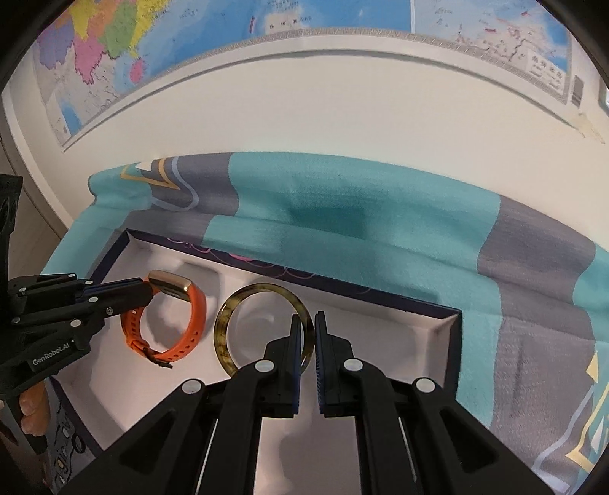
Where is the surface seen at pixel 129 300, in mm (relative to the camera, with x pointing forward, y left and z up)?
(126, 121, -25)

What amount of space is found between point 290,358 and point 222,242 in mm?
140

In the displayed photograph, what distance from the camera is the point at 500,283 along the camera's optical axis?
0.458 ft

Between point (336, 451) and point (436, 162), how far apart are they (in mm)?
217

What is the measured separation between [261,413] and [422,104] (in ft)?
0.665

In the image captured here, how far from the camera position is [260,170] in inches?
8.07

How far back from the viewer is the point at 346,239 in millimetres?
185

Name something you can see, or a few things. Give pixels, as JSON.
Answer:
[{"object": "mottled bangle", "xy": [223, 331]}]

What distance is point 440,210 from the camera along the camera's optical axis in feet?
0.550

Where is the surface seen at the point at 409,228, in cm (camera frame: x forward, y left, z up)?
(19.0, -9.1, 3.1)

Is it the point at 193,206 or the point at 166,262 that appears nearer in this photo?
the point at 166,262

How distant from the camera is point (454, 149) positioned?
5.57 inches

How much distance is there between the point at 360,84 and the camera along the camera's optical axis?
0.430ft

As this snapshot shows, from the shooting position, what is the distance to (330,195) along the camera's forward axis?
198 mm

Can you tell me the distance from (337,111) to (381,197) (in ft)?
0.262

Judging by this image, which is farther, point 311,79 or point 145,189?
point 145,189

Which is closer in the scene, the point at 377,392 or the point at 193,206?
the point at 377,392

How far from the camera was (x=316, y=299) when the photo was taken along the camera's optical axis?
14.8 cm
